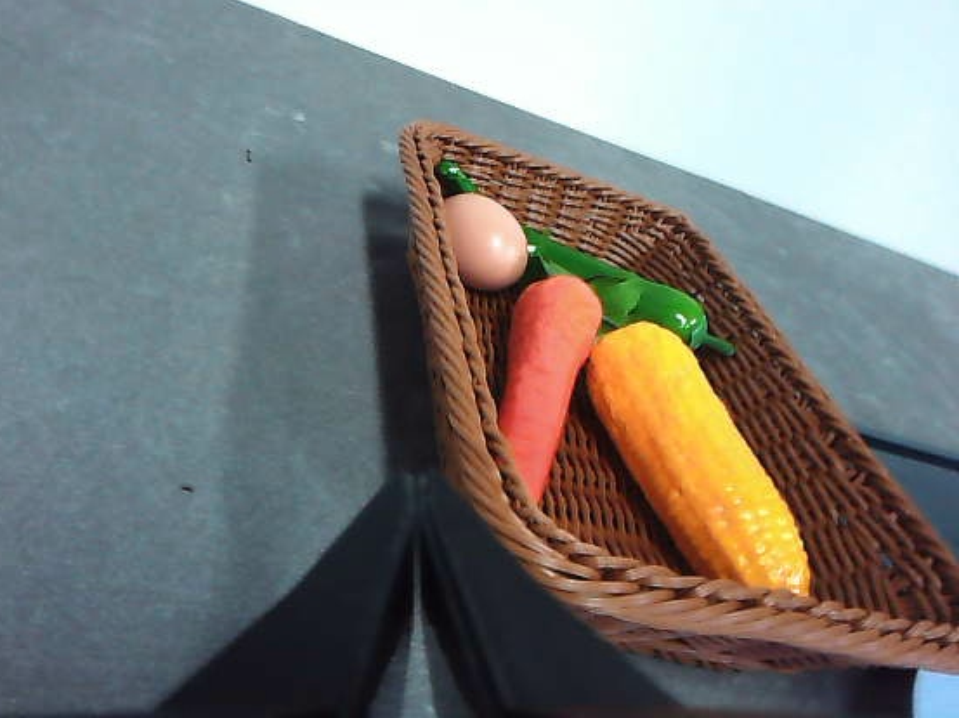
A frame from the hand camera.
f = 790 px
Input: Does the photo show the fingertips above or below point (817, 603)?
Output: above
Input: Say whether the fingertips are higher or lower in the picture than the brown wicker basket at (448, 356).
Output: lower
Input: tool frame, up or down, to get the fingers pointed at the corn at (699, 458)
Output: down
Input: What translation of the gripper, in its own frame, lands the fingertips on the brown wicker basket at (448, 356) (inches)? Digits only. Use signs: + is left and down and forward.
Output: -0.4, 1.5, 5.4
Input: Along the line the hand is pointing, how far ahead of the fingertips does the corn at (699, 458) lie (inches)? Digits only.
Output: 6.1
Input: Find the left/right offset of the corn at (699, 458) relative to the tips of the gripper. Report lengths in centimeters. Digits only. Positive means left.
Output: -10.6
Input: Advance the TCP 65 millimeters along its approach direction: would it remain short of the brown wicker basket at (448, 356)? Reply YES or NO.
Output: YES
